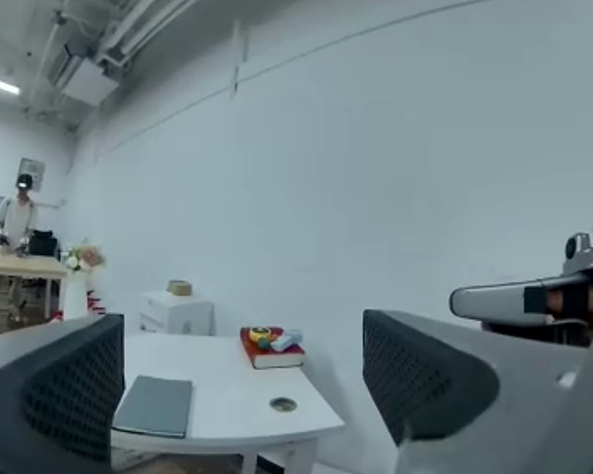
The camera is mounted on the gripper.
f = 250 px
Input: Does this frame include the notebook?
Output: yep
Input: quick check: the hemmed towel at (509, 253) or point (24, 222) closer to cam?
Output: not in view
